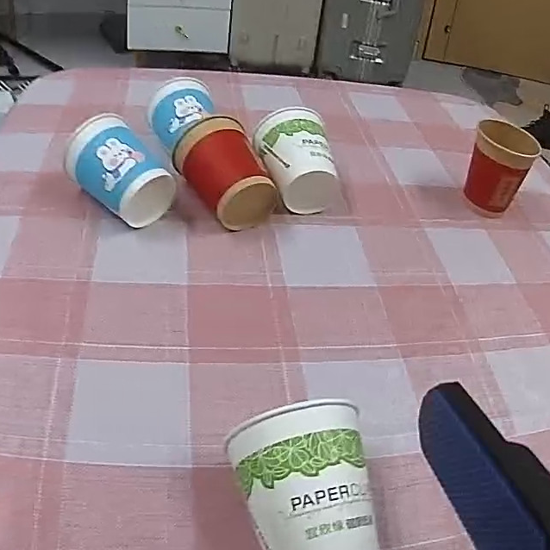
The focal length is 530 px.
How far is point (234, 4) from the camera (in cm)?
165.7
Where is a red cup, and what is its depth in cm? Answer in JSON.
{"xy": [226, 174], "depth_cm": 43.7}
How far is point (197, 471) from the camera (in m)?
0.29
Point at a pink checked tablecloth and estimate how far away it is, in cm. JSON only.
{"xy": [212, 309], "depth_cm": 38.7}
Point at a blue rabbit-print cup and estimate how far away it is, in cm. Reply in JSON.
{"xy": [118, 181], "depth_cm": 42.6}
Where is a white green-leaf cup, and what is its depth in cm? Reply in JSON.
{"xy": [298, 160], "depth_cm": 45.9}
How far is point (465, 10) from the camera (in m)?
2.11
